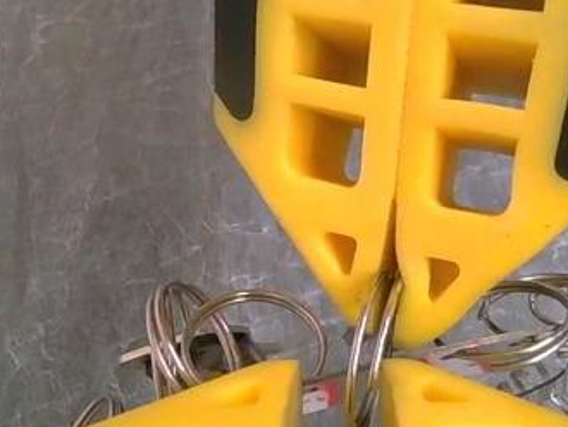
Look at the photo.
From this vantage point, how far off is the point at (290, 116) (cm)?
9.0

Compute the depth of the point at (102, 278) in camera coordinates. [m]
0.304

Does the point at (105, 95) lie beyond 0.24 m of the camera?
yep

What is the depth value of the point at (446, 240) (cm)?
8.8

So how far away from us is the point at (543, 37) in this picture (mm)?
73

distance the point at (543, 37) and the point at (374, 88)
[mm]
21

